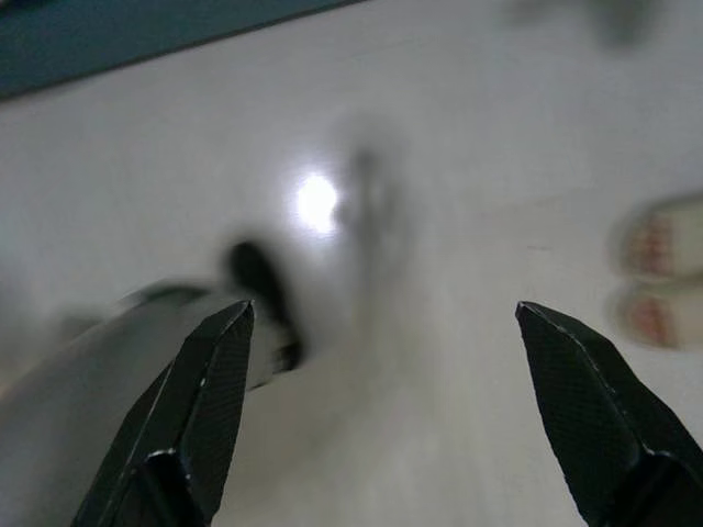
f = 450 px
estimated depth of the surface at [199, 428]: 75 mm
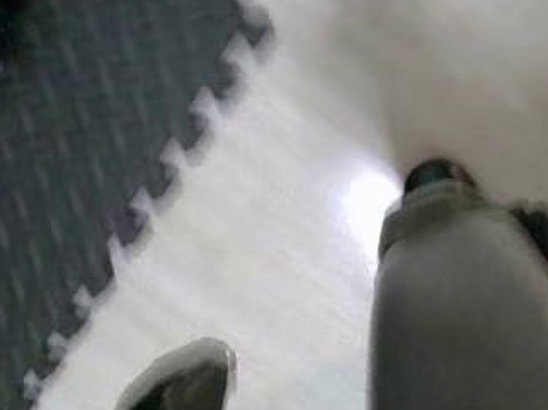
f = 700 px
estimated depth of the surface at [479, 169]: 561 mm
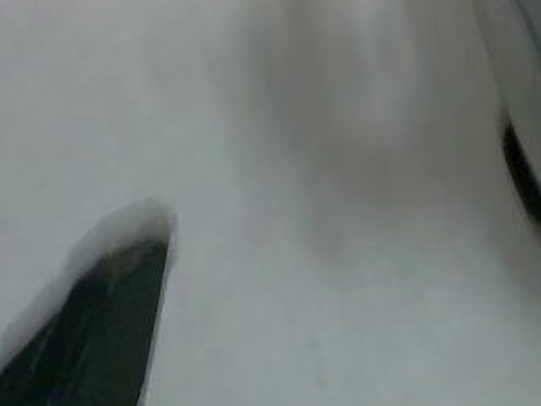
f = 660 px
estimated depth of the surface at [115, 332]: 88 mm
